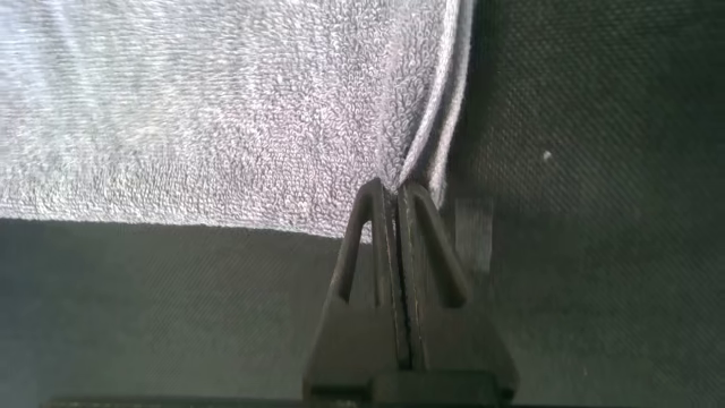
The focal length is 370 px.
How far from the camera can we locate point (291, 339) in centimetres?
18.5

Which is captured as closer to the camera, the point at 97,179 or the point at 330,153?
the point at 330,153

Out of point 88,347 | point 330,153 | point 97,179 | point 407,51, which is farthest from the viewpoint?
point 88,347

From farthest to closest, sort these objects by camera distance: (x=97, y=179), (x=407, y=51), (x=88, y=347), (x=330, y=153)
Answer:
(x=88, y=347) > (x=97, y=179) > (x=330, y=153) > (x=407, y=51)

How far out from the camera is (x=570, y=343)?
0.15 meters

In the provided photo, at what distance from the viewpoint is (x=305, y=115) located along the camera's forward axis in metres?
0.13

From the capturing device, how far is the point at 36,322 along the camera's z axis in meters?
0.23

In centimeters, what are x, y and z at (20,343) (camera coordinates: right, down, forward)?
(-22.2, 8.9, 23.8)

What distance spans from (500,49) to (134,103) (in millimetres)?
139

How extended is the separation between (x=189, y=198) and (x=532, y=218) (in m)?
0.14

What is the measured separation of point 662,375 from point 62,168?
10.81 inches

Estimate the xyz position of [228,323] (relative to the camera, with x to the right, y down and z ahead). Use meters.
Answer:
(-0.068, 0.060, 0.190)

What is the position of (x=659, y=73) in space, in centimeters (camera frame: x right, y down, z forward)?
(9.0, -4.1, 10.9)

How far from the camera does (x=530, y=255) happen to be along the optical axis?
141 millimetres

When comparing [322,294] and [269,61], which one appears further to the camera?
[322,294]

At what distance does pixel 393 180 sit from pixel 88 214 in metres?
0.15

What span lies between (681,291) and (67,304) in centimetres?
30.0

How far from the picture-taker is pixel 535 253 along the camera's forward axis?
140 millimetres

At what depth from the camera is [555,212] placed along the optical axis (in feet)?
0.43

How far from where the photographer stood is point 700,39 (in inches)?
4.10

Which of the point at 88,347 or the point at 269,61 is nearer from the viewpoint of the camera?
the point at 269,61

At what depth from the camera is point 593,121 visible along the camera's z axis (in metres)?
0.12

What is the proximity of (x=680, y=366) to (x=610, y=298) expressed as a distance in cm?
4.3
